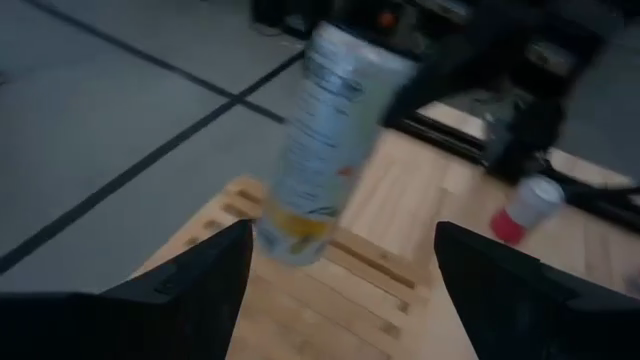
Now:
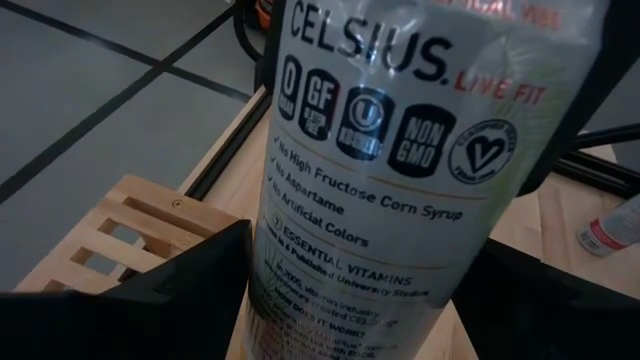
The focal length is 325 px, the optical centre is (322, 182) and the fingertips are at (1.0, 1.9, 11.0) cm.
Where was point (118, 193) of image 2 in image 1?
[234, 186]
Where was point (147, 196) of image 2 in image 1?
[253, 190]
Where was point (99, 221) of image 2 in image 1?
[222, 203]
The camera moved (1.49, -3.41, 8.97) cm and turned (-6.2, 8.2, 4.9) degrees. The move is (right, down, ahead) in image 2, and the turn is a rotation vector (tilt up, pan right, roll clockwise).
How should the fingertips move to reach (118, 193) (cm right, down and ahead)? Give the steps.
Match in image 1: (234, 186)
Lens distortion: small
Without the rotation = (234, 186) rotated by (6.2, -8.2, -4.9) degrees = (180, 160)
Parallax in x = 180 − 118 = 62 px
Pixels from centre = 180 − 322 = -142 px
Depth = (focal length × move right − pixels from centre × move ahead) / parallax = (325 × 1.49 − (-142) × 8.97) / 62 = (484.25 − (-1273.74)) / 62 = 1757.99 / 62 = 28.4 cm
Right of the camera ≈ -18.0 cm
Down from the camera ≈ 0.9 cm
Offset = (right, down, depth) − fingertips = (-18.0, 0.9, 28.4) − (1.0, 1.9, 11.0) = (-19.0, -1.0, 17.4) cm
If I closed now, would that point be between the fingertips? no
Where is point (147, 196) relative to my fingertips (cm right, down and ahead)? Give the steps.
Match in image 1: (253, 190)
Lens distortion: small
Without the rotation = (253, 190) rotated by (6.2, -8.2, -4.9) degrees = (202, 163)
Parallax in x = 202 − 147 = 55 px
Pixels from centre = 202 − 322 = -120 px
Depth = (focal length × move right − pixels from centre × move ahead) / parallax = (325 × 1.49 − (-120) × 8.97) / 55 = (484.25 − (-1076.4)) / 55 = 1560.65 / 55 = 28.4 cm
Right of the camera = (x − centre x) × depth / focal length = (147 − 322) × 28.4 / 325 = -15.3 cm
Down from the camera = (y − centre y) × depth / focal length = (196 − 182) × 28.4 / 325 = 1.2 cm
Offset = (right, down, depth) − fingertips = (-15.3, 1.2, 28.4) − (1.0, 1.9, 11.0) = (-16.3, -0.7, 17.4) cm
If I closed now, would that point be between the fingertips? no
